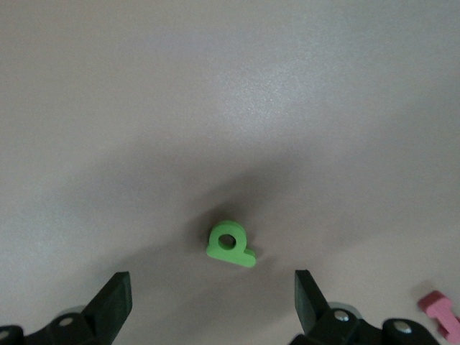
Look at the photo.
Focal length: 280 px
> Reading the scene right to left like a line of text, which comes first, the pink letter at (440, 312) or the green letter at (230, 244)?
a: the green letter b: the pink letter
b: the pink letter
> In the camera's view, shifting the gripper which way, right or left, would widen the sideways gap to the pink letter at (440, 312)?
a: left b: right
a: left
